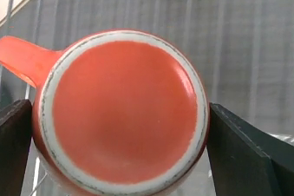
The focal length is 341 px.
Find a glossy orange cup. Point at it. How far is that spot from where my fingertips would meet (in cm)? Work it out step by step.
Where the fingertips would meet: pixel (119, 110), depth: about 14.9 cm
Glossy orange cup: pixel (121, 113), depth: about 11.5 cm
Forward = object depth - fingertip depth = 11.5 - 14.9 = -3.4 cm
Right of the fingertips: about 0.1 cm
Down from the fingertips: about -0.3 cm
Distance = sqrt(forward^2 + right^2 + down^2) = sqrt((-3.4)^2 + 0.1^2 + (-0.3)^2) = 3.4 cm
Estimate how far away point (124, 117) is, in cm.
11.4
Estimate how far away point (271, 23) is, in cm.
29.3
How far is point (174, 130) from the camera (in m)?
0.113
